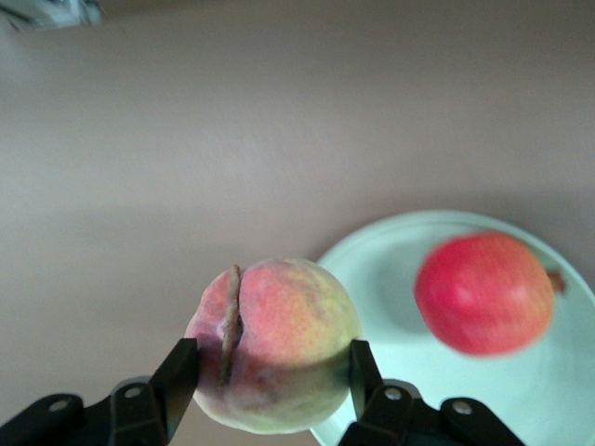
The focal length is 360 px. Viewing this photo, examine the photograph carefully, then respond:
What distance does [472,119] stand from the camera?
0.853 ft

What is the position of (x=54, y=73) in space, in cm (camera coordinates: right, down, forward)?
(-22.9, -14.1, 33.3)

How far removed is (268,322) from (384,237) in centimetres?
15.1

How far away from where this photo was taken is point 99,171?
1.097 ft

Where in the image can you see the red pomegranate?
(484, 293)

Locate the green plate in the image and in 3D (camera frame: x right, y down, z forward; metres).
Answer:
(559, 390), at (0.189, 0.121, 0.259)

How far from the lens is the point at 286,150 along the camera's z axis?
293 millimetres

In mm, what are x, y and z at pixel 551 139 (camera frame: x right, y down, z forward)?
(177, -60, 250)

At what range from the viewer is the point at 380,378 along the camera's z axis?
122 millimetres

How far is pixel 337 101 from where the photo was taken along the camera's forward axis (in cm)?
28.0

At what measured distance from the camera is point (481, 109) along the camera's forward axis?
25.8 centimetres

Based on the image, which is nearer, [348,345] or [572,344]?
[348,345]

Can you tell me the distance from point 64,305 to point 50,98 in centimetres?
20.3

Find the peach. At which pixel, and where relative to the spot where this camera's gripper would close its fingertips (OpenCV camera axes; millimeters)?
[280, 339], offset (3, -15, -23)

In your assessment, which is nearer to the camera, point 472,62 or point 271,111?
point 472,62

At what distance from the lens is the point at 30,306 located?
0.370 m

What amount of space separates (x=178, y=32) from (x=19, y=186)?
22.3 centimetres

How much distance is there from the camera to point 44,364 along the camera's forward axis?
0.375m

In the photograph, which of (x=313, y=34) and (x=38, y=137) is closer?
(x=313, y=34)

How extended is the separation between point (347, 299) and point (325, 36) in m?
0.212
